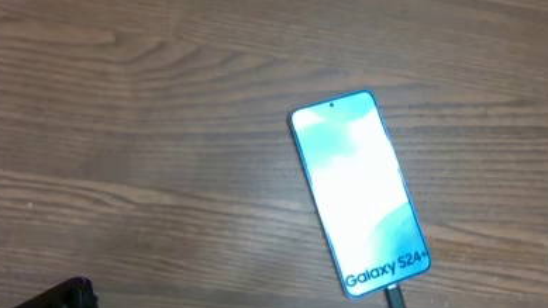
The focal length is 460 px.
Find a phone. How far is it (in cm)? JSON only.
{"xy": [351, 166], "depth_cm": 37.5}
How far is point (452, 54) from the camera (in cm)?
41.9
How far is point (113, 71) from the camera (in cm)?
36.7
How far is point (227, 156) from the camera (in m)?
0.368
